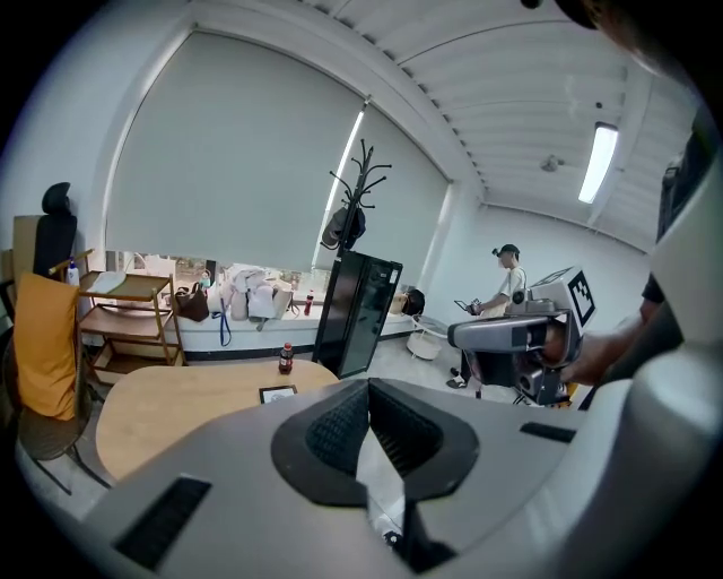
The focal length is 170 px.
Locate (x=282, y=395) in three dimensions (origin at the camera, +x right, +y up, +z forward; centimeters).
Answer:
(-32.9, -42.2, 59.3)

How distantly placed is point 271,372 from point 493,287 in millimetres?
3352

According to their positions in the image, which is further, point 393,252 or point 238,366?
point 393,252

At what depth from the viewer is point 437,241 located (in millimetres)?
2434

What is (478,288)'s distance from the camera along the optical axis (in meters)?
2.773

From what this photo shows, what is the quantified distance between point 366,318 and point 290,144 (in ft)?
4.887

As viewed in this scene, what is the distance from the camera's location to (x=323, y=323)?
1.184m

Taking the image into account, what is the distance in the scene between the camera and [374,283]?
1215 mm

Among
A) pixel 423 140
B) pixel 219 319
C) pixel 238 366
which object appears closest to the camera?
pixel 238 366

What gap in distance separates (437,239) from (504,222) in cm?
148.4

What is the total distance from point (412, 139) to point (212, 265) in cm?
240.4

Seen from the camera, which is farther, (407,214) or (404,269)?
(404,269)

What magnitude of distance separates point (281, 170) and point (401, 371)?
2.137m

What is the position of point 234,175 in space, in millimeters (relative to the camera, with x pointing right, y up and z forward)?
(-907, 810, 887)

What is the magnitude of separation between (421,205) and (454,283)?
1.641 metres

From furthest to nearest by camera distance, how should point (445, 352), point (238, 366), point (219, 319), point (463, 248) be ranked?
point (463, 248) > point (445, 352) > point (219, 319) > point (238, 366)

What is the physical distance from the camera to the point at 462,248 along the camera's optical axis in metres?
2.745

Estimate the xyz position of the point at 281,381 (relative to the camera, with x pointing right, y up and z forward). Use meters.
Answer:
(-0.366, -0.402, 0.666)

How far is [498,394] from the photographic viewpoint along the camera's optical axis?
5.250 feet

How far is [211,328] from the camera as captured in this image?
97.0 centimetres

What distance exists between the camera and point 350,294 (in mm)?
1198

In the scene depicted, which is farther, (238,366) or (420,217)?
(420,217)

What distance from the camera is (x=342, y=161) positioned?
1296 mm
